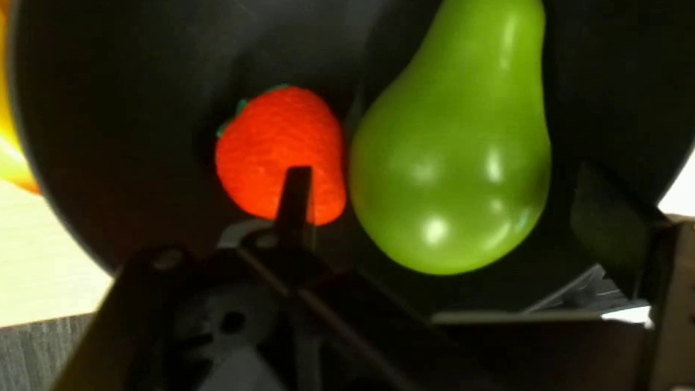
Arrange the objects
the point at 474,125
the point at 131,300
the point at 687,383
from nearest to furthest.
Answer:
the point at 687,383 → the point at 131,300 → the point at 474,125

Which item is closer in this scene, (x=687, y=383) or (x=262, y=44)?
(x=687, y=383)

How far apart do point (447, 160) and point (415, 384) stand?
111mm

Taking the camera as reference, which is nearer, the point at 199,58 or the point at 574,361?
the point at 574,361

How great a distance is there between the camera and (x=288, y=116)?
19.6 centimetres

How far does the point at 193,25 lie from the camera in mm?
193

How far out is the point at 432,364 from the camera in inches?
2.96

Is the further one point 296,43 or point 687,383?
point 296,43

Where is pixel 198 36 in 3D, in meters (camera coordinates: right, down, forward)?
(-0.053, -0.057, 0.196)

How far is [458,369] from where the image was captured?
0.074m

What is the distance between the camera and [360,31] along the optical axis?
0.212 meters

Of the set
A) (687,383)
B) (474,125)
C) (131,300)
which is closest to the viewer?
(687,383)

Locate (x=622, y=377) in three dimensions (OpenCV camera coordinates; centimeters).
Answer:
(4.1, 2.7, 8.1)

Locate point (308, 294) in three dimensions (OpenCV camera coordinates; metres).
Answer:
(-0.007, 0.017, 0.092)

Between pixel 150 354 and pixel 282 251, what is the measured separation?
33mm

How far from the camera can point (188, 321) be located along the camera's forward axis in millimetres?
105

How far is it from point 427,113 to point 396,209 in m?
0.034

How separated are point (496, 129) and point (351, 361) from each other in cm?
11.3

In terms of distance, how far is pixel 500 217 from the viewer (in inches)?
6.95

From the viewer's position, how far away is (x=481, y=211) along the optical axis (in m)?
0.175

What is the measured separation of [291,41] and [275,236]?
0.116 metres

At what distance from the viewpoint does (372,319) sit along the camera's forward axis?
0.279 ft
